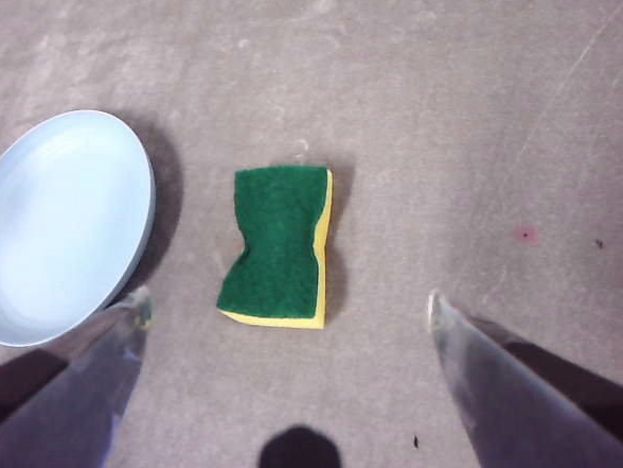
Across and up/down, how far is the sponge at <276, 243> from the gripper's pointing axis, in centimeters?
1.0 centimeters to the left, then 5.6 centimeters down
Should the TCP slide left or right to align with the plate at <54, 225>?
left
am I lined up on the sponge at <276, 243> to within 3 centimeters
no
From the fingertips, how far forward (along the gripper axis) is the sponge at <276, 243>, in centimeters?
about 15.9 centimeters
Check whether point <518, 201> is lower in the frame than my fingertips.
no
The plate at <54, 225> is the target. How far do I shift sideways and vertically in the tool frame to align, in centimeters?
20.4 centimeters to the left, then 8.8 centimeters down
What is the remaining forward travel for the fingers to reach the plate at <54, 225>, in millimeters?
about 267 millimeters
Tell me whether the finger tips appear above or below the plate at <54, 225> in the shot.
below
